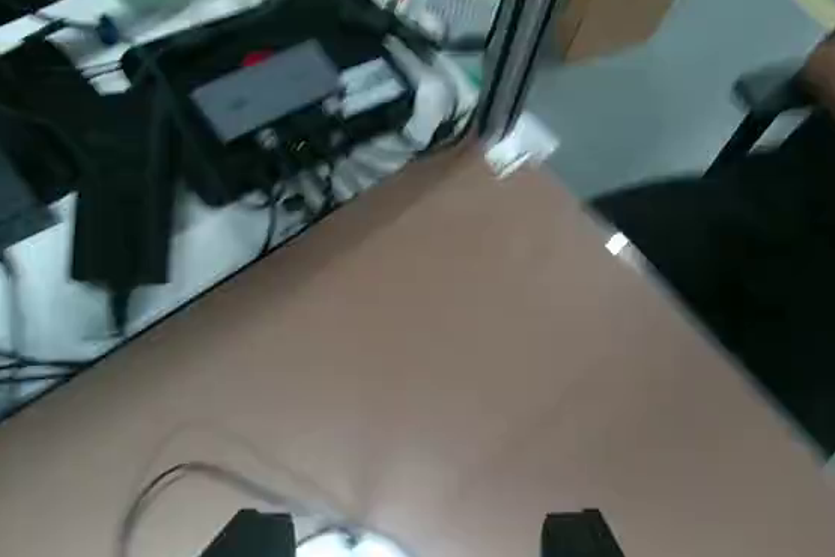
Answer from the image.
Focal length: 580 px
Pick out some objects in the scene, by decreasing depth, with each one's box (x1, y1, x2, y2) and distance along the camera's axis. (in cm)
black office chair: [706, 63, 812, 175], 93.5 cm
black power adapter: [71, 89, 179, 333], 52.6 cm

